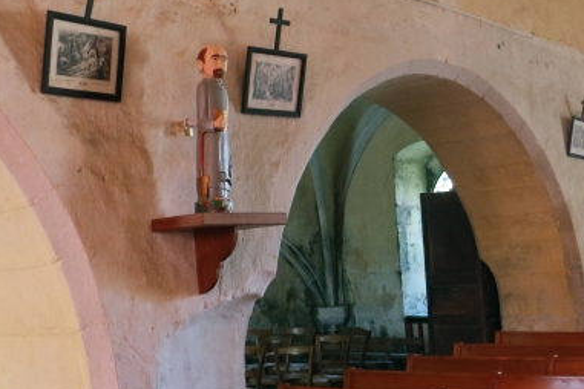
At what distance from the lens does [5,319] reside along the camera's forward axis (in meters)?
4.13

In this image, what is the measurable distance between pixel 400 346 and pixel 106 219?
584 centimetres

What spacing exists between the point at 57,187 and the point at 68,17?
2.42 ft

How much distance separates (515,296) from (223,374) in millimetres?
3993

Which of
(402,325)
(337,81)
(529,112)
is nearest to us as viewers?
(337,81)

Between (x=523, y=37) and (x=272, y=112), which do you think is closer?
(x=272, y=112)

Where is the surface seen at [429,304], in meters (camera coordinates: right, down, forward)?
(1.37, 1.09, 8.67)

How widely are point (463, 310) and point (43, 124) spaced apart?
5527mm

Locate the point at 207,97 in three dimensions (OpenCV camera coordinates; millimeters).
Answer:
(-376, -438, 4006)

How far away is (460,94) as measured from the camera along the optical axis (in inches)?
258

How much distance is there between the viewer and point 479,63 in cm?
639

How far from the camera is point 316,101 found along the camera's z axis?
499 cm

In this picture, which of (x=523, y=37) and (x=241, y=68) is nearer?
(x=241, y=68)

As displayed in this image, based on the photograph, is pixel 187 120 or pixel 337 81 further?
pixel 337 81

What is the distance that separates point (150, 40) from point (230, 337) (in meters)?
1.50

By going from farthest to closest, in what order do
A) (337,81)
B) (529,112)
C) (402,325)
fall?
(402,325)
(529,112)
(337,81)

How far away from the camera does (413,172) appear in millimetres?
11002

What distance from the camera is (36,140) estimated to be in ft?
12.2

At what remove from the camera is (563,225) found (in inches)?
285

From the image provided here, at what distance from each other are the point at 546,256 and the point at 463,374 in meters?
3.33

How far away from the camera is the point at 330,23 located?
16.9 feet

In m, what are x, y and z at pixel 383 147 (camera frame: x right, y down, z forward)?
(1.13, -0.58, 10.80)

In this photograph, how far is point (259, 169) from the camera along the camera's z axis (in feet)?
15.2
